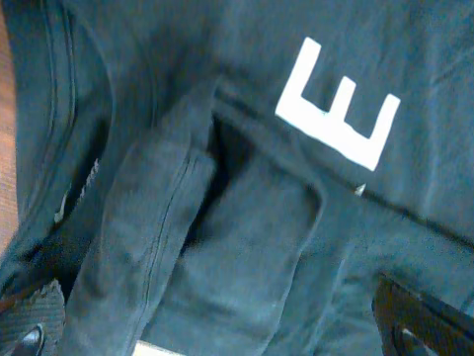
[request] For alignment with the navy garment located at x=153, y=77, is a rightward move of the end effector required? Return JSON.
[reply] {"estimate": false}
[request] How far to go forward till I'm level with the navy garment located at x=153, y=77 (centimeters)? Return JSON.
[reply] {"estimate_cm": 10.5}
